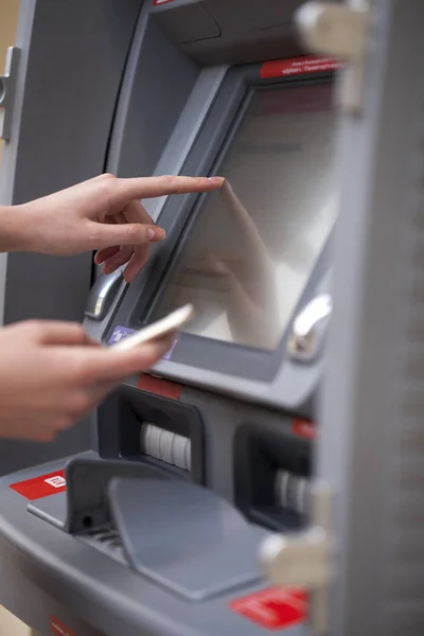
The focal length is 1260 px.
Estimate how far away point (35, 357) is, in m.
0.805
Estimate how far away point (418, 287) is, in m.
0.772
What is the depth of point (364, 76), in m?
0.763
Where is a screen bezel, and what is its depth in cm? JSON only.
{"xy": [188, 214], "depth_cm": 109.6}
